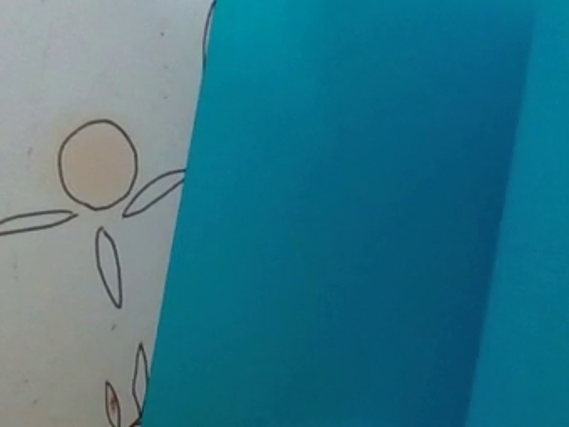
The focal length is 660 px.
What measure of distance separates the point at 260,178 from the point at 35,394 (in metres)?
0.036

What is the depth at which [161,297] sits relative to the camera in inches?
3.01

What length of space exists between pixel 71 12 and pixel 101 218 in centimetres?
2.1

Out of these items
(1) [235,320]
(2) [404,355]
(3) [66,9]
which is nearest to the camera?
(3) [66,9]

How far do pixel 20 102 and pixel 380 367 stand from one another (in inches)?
2.69

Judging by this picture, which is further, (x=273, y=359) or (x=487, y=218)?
(x=487, y=218)

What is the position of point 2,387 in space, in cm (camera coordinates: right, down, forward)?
(-3.0, 1.8, 6.5)

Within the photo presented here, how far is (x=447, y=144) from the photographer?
0.103m

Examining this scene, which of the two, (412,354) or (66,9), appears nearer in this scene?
(66,9)

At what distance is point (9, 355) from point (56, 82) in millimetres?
28

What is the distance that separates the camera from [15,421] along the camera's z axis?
6.7 cm

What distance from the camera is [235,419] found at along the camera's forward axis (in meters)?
0.087

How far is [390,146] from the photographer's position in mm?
95

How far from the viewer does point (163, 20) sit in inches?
2.74

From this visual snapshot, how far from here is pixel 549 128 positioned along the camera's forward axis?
0.235 ft

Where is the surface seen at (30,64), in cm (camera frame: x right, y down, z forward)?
(-2.4, -1.4, 6.1)

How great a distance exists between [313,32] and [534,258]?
0.037m

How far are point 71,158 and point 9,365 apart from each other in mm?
23

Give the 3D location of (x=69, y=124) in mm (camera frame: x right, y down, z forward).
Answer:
(-21, -9, 65)

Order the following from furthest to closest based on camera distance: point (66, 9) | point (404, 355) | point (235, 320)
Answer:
point (404, 355) > point (235, 320) > point (66, 9)

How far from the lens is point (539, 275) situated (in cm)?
7.0

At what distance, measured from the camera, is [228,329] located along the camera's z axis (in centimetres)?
8.3
